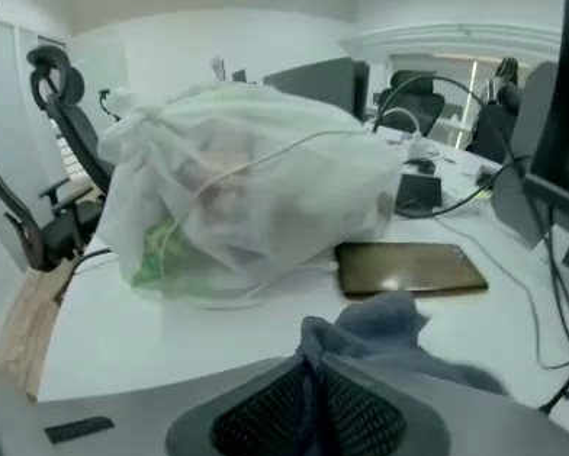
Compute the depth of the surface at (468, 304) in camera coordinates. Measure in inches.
6.0 in, roughly.
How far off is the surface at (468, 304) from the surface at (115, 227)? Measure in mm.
Straight line: 340 mm.
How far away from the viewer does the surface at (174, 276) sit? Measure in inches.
7.7 in, roughly.
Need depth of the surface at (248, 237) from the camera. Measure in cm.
Close to 17.7 cm.
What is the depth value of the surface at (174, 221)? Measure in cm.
Looks like 18.1 cm.
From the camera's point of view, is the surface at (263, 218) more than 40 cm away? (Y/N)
N
